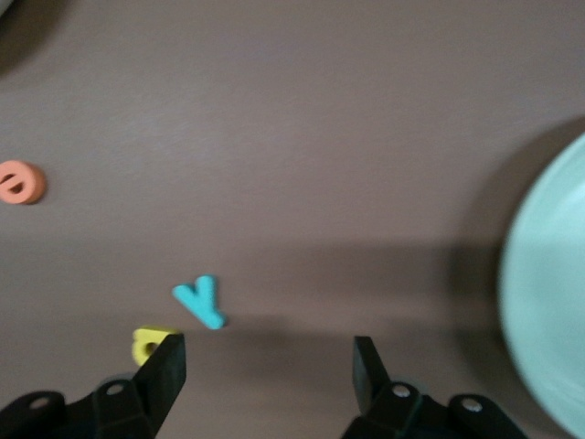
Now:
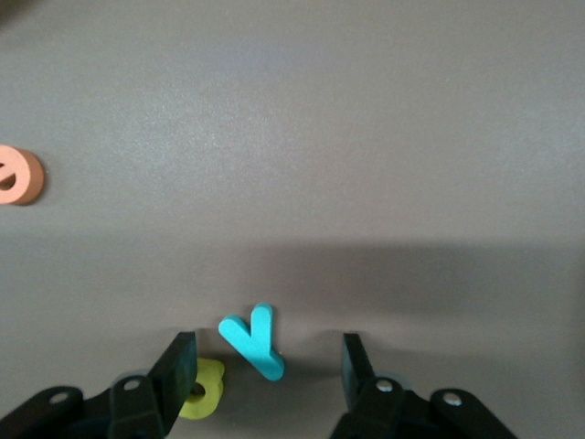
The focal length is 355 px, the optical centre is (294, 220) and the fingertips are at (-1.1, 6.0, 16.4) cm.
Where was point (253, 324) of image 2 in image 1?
[198, 287]
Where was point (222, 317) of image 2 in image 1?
[175, 285]
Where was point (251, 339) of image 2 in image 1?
[197, 299]
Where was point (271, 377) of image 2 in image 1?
[211, 326]
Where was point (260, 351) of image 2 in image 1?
[203, 308]
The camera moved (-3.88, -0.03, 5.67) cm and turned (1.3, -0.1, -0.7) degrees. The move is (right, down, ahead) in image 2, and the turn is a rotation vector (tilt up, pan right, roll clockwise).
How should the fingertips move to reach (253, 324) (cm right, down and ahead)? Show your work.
In image 1: (198, 287)
Lens distortion: small
Without the rotation = (198, 287) rotated by (-1.3, 0.1, 0.7) degrees = (197, 294)
Disparity in x = 197 − 253 = -56 px
Pixels from centre = 197 − 294 = -97 px
Depth = (focal length × move right − pixels from centre × move ahead) / disparity = (355 × (-3.88) − (-97) × 5.67) / (-56) = (-1377.4 − (-549.99)) / (-56) = -827.41 / (-56) = 14.8 cm
Right of the camera = (x − centre x) × depth / focal length = (253 − 294) × 14.8 / 355 = -1.7 cm
Down from the camera = (y − centre y) × depth / focal length = (324 − 220) × 14.8 / 355 = 4.3 cm
From the fingertips = (right, down, depth) − fingertips = (-1.7, 4.3, 14.8) − (-1.1, 6.0, 16.4) = (-0.6, -1.7, -1.6) cm
Between the fingers? no
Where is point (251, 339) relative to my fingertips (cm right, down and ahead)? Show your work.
In image 1: (197, 299)
Lens distortion: small
Without the rotation = (197, 299) rotated by (-1.3, 0.1, 0.7) degrees = (196, 306)
Disparity in x = 196 − 251 = -55 px
Pixels from centre = 196 − 294 = -98 px
Depth = (focal length × move right − pixels from centre × move ahead) / disparity = (355 × (-3.88) − (-98) × 5.67) / (-55) = (-1377.4 − (-555.66)) / (-55) = -821.74 / (-55) = 14.9 cm
Right of the camera = (x − centre x) × depth / focal length = (251 − 294) × 14.9 / 355 = -1.8 cm
Down from the camera = (y − centre y) × depth / focal length = (339 − 220) × 14.9 / 355 = 5.0 cm
From the fingertips = (right, down, depth) − fingertips = (-1.8, 5.0, 14.9) − (-1.1, 6.0, 16.4) = (-0.7, -1.0, -1.5) cm
Between the fingers? maybe
